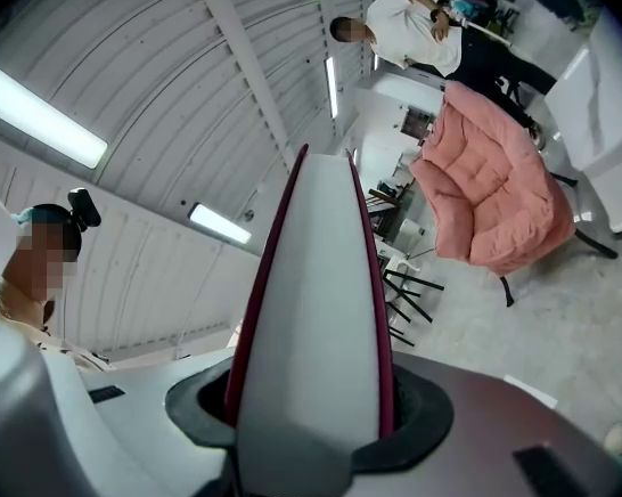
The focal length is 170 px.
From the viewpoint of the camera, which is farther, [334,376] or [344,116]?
[344,116]

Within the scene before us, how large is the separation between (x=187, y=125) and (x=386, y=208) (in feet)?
17.980

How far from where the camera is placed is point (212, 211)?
1.750 m

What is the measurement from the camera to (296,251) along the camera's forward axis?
9.1cm

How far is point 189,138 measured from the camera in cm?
142.3

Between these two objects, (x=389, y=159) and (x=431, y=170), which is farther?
(x=389, y=159)

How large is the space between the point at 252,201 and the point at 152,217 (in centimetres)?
160.2

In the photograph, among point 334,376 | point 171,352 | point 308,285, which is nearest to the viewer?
point 334,376

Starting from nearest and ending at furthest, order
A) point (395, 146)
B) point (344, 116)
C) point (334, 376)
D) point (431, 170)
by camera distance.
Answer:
point (334, 376)
point (431, 170)
point (344, 116)
point (395, 146)

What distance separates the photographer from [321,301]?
76 millimetres

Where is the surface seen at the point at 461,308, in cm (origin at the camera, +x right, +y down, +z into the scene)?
(115.3, 43.0, 102.6)

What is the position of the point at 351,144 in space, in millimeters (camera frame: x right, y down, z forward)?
(1318, -3413, 5186)

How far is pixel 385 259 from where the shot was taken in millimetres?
3531

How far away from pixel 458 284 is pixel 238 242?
303.0 centimetres

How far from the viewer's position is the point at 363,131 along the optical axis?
4.660 metres

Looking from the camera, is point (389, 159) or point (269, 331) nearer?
point (269, 331)

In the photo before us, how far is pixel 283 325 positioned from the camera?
0.225 feet

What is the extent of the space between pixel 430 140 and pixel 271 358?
1.243 metres

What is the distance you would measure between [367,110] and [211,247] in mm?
5233

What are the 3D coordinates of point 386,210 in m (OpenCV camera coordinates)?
(2.450, -1.260, 5.349)

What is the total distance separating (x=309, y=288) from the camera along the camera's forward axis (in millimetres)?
79

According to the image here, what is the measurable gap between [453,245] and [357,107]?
17.666 ft

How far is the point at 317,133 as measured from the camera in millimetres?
3562
